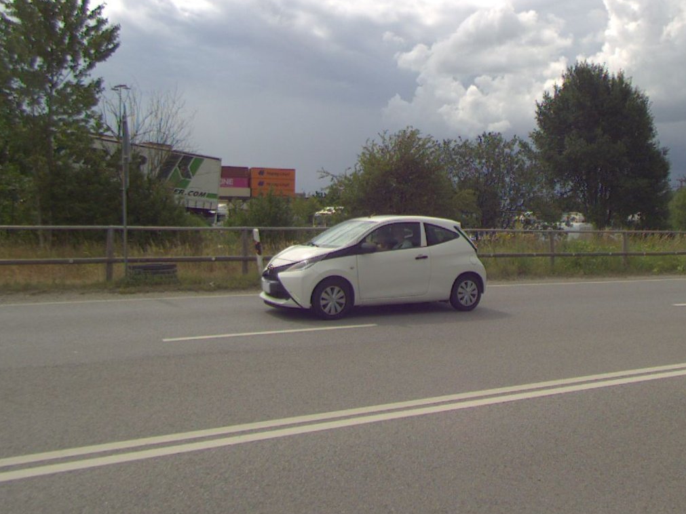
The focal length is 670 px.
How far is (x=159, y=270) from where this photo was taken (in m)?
12.7

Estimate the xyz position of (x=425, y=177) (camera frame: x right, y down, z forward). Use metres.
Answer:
(3.07, -2.81, 24.21)

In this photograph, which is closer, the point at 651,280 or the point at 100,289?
the point at 100,289

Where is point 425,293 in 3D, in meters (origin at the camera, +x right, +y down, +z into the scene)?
(1.27, 0.53, 10.19)

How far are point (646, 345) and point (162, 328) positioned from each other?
18.7 feet

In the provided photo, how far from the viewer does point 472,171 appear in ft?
101

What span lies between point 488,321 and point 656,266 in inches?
429

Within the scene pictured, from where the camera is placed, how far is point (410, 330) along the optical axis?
8.29 m

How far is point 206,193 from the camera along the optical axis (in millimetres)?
42428

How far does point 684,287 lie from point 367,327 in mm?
8301

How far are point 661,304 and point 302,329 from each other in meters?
6.43

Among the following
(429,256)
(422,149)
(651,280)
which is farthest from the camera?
(422,149)

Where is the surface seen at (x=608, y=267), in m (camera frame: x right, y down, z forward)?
(7.13, 0.28, 17.42)

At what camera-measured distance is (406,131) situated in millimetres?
24037

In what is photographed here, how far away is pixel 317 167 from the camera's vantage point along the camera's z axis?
85.5 feet

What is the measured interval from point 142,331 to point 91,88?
1416 cm

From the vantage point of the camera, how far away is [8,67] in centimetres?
2097

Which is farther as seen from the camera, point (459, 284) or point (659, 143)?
point (659, 143)

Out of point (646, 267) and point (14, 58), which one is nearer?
point (646, 267)

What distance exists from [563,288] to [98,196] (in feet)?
49.3

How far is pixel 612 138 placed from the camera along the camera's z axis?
1767 inches

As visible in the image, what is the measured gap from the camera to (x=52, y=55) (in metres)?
21.1

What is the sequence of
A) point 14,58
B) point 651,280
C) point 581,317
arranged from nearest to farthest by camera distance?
point 581,317, point 651,280, point 14,58
